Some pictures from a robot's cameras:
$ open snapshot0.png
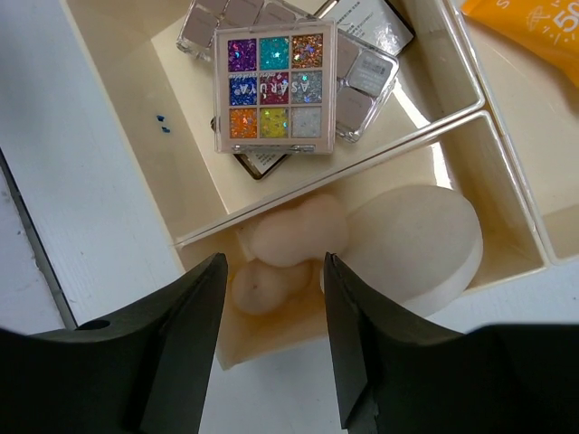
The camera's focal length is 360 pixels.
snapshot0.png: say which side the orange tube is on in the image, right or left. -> Right.
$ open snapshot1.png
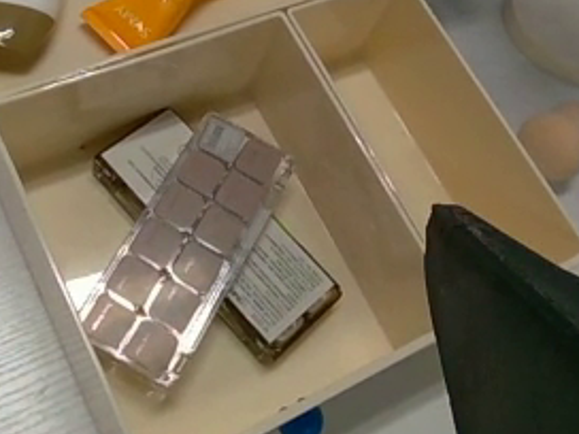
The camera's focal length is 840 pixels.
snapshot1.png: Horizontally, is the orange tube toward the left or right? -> Left.
